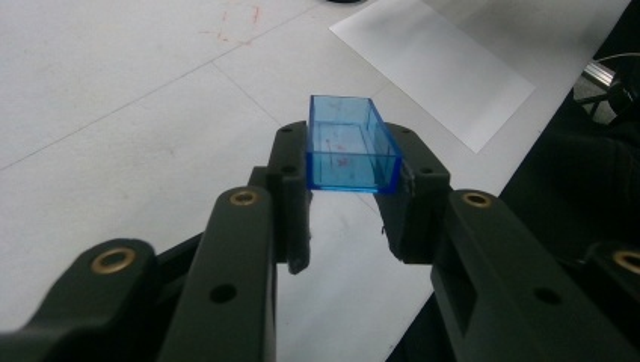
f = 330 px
### Could you estimate how far the spot at pixel [178, 17] is from the camera? [centimeters] Reply in plain English.
23.2 centimeters, roughly.

### Identify whichever of the white sheet at pixel [444, 61] and the blue cap at pixel [349, 145] lies farther from the camera. Reply in plain English.
My answer is the white sheet.

### closer one? the spot at pixel [82, 334] / the spot at pixel [41, 183]
Reply in plain English.
It's the spot at pixel [82, 334].

### Less than 6 centimeters from the camera: is that where the spot at pixel [299, 243] is?
No.

### What is the distance between the blue cap at pixel [349, 145] and the white sheet at pixel [444, 61], measured point to point? [centimeters] Reply in plain English.
The distance is about 20.7 centimeters.

### Find the depth of the spot at pixel [148, 104]. [centimeters] Reply in plain English.
Depth: 19.4 centimeters.

### Determine whether the spot at pixel [322, 153] or the spot at pixel [89, 150] is closer to the camera. Reply in plain English.
The spot at pixel [322, 153] is the nearer one.

